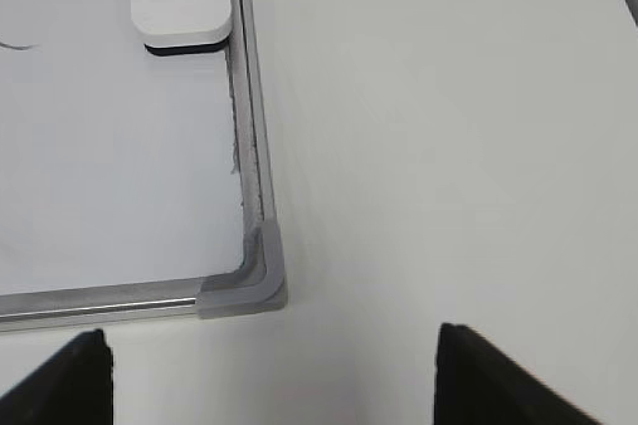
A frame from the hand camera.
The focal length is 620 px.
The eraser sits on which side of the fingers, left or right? Left.
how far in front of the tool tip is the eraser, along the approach 30.9 cm.
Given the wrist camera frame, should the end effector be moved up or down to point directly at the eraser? Up.
